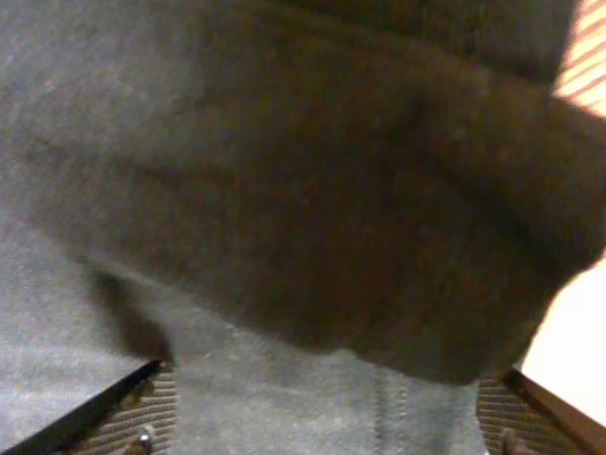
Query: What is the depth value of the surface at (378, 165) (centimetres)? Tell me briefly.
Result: Around 6.9 centimeters.
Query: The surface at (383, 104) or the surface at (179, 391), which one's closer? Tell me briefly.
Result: The surface at (383, 104), it seems.
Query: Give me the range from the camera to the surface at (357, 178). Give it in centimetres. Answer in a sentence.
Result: It's about 7.0 centimeters away.
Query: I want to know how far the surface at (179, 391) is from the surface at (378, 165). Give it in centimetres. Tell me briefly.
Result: Straight line: 8.5 centimeters.
